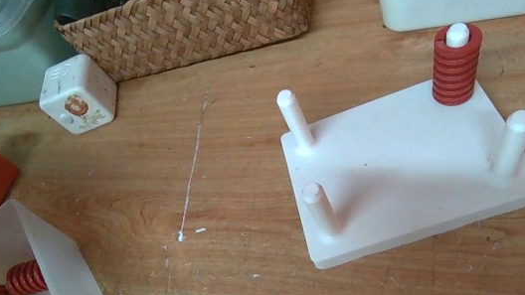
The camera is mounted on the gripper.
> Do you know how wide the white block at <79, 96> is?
0.081 m
